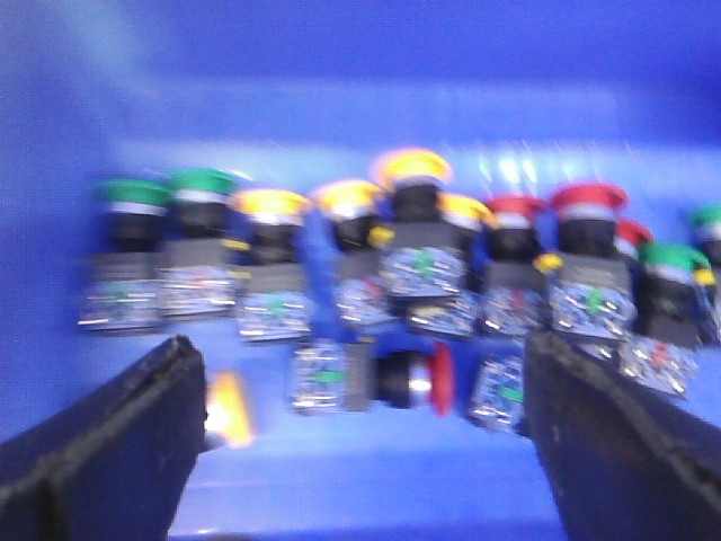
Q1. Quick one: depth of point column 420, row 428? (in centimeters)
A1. 29.0 centimeters.

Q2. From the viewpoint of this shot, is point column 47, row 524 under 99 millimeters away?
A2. Yes.

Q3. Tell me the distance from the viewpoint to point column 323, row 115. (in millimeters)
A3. Point column 323, row 115 sits about 340 millimeters away.

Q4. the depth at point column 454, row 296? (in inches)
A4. Depth: 10.1 inches.

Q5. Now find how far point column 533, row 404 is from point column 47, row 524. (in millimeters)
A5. Straight line: 83 millimeters.

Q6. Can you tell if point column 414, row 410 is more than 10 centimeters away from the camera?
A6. Yes.

